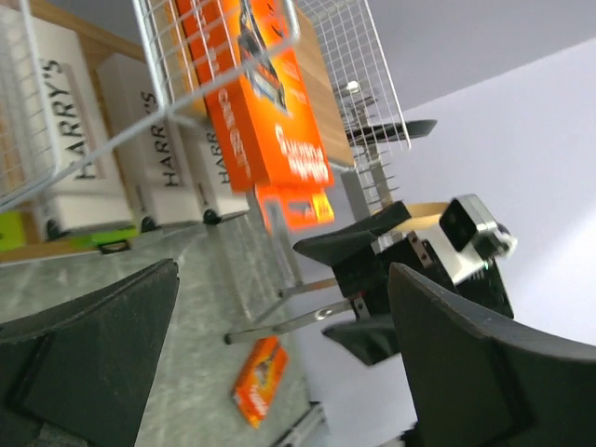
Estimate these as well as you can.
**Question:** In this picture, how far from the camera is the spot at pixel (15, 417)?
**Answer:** 0.067 m.

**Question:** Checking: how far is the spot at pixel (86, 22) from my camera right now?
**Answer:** 0.332 m.

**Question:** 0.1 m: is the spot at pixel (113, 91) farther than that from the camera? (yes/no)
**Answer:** Yes.

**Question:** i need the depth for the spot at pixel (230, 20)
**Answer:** 0.192 m.

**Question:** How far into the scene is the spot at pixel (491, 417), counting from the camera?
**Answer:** 0.071 m.

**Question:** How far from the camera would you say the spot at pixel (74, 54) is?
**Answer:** 0.289 m.

